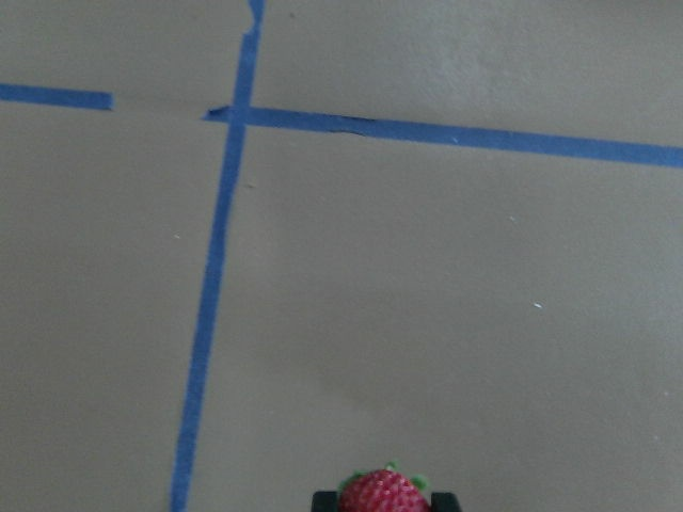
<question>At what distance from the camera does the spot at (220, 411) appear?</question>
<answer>245mm</answer>
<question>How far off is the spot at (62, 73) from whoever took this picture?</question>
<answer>274mm</answer>
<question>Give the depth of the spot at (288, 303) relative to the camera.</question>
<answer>248mm</answer>
